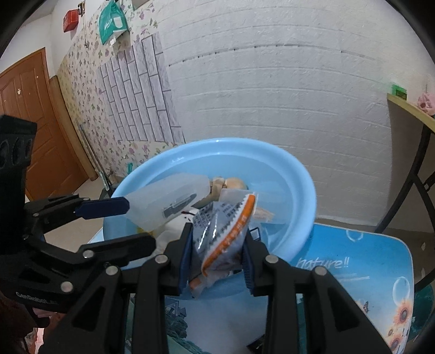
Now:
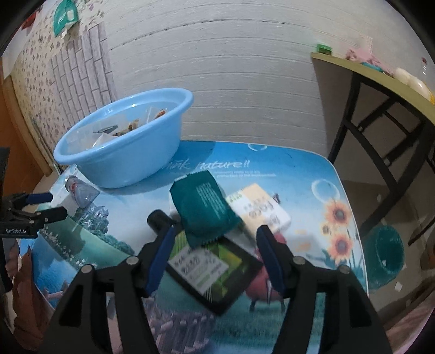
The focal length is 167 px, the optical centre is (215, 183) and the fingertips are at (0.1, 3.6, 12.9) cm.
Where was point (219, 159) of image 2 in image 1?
[319, 253]
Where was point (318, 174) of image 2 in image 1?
[398, 269]
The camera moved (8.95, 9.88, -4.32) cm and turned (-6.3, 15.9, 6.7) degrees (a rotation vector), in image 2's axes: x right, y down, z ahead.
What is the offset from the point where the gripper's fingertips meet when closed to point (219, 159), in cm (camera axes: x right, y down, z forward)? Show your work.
Same point in image 1: (319, 253)
Lens distortion: too large to triangulate
Depth ≈ 26.5 cm
Right of the camera = (x − centre x) × depth ÷ focal length = (219 − 215) × 26.5 ÷ 167 = 0.6 cm
Down from the camera = (y − centre y) × depth ÷ focal length = (159 − 183) × 26.5 ÷ 167 = -3.8 cm
Offset = (right, down, depth) − fingertips = (0.6, -3.8, 26.5) − (0.1, 3.6, 12.9) = (0.5, -7.4, 13.6) cm
Between the fingers? no
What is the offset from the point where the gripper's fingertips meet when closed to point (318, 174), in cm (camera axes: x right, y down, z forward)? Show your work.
Same point in image 1: (398, 269)
Lens distortion: too large to triangulate
Depth ≈ 22.9 cm
Right of the camera ≈ 16.3 cm
Down from the camera ≈ -1.5 cm
Offset = (right, down, depth) − fingertips = (16.3, -1.5, 22.9) − (0.1, 3.6, 12.9) = (16.2, -5.1, 10.0) cm
Between the fingers? no
